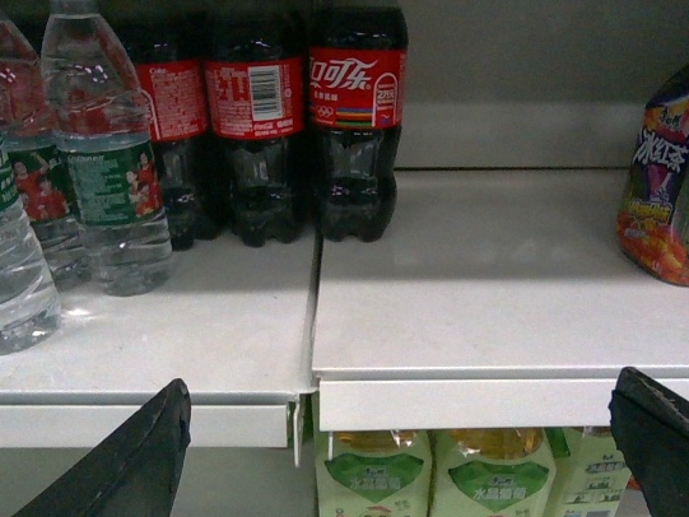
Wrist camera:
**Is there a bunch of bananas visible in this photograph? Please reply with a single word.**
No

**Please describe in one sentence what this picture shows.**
The picture shows white shelves stocked with bottled drinks, including water and cola, with green-labelled drink packages below and dark gripper fingers at the lower left and right edges.

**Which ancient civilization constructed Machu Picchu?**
The Inca civilization

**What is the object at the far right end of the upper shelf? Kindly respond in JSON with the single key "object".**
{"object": "bottle of iced tea"}

**Range to the surface at x=103, y=212? Roughly is fine. Use a full sentence.**
Looking through the camera, the surface at x=103, y=212 is about 36 cm away.

